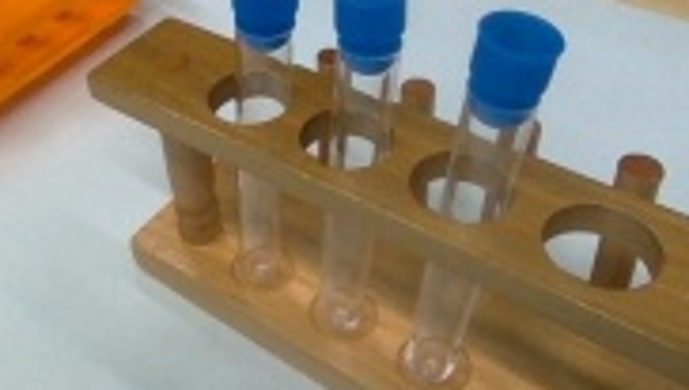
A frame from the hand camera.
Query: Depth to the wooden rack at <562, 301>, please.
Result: About 16.9cm from the camera.
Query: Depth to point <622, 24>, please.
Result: About 37.3cm from the camera.
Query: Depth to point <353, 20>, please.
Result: About 17.3cm from the camera.
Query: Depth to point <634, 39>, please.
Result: About 36.6cm from the camera.
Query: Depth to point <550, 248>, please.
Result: About 28.4cm from the camera.
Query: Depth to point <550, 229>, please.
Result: About 18.5cm from the camera.
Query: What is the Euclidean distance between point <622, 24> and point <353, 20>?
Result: 23.6cm or so.
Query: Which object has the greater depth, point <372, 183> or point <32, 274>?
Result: Point <32, 274> is more distant.
